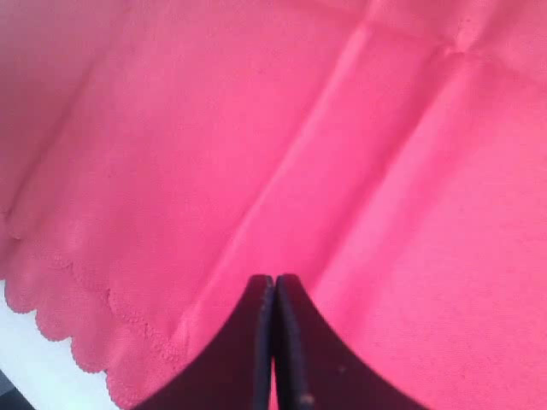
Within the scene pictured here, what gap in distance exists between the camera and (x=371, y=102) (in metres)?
0.238

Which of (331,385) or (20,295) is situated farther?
(20,295)

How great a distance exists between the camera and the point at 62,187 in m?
0.291

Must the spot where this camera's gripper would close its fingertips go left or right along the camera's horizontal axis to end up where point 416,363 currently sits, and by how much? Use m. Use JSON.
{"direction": "right", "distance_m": 0.069}

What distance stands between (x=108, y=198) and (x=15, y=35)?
16.8 cm

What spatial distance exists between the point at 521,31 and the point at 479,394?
0.183 meters

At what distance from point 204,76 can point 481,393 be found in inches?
9.15

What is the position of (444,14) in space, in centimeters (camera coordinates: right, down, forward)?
(9.5, -9.6, 23.5)

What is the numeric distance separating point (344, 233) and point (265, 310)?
141mm

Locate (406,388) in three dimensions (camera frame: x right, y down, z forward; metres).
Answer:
(0.065, 0.097, 0.206)

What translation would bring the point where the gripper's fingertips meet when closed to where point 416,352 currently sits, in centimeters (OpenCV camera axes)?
(6.9, 4.6, 8.8)

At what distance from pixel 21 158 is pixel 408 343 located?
286 mm

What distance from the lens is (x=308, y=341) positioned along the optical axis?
0.082 metres

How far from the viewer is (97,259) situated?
27.3 centimetres

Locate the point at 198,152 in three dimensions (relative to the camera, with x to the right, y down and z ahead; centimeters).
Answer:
(-4.6, -2.3, 26.6)

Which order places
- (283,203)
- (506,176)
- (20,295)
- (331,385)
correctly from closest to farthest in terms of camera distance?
(331,385) → (506,176) → (283,203) → (20,295)

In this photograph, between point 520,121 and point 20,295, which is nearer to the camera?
point 520,121

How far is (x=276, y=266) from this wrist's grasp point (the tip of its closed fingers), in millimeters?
118

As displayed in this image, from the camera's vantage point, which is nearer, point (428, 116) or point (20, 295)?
point (428, 116)

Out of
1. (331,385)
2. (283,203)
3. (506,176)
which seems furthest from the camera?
(283,203)

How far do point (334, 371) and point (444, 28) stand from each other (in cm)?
21.9

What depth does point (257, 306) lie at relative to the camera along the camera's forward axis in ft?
0.313

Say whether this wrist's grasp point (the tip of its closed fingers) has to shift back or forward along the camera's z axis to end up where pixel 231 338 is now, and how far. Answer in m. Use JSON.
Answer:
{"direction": "back", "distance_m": 0.038}

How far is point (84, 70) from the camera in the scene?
308 millimetres

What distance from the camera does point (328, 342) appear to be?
0.082 metres

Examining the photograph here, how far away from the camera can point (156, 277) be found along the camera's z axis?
260mm

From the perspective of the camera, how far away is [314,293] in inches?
8.98
